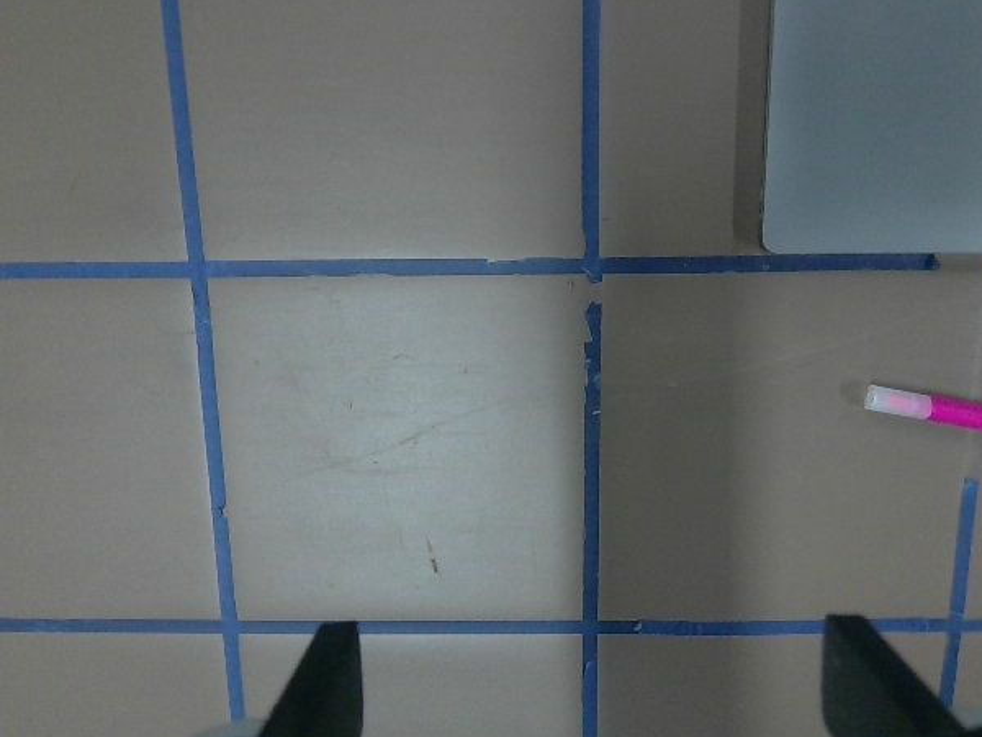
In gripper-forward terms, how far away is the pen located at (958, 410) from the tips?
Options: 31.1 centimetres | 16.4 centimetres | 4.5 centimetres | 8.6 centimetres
31.1 centimetres
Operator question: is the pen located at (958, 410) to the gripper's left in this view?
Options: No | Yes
No
